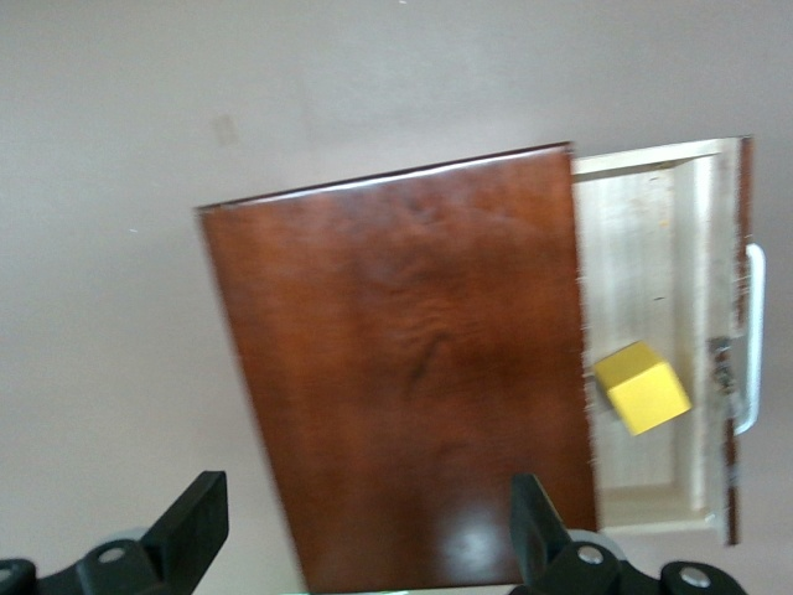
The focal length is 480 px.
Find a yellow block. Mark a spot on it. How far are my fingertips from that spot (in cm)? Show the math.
Where the fingertips would meet: pixel (370, 484), depth: about 16.4 cm
Yellow block: pixel (639, 383), depth: about 38.0 cm
Forward = object depth - fingertip depth = 38.0 - 16.4 = 21.6 cm
Right of the fingertips: about 20.1 cm
Down from the fingertips: about 0.2 cm
Distance = sqrt(forward^2 + right^2 + down^2) = sqrt(21.6^2 + 20.1^2 + 0.2^2) = 29.5 cm
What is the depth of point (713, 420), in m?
0.382
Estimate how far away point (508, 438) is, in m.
0.358
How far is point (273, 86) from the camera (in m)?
0.504
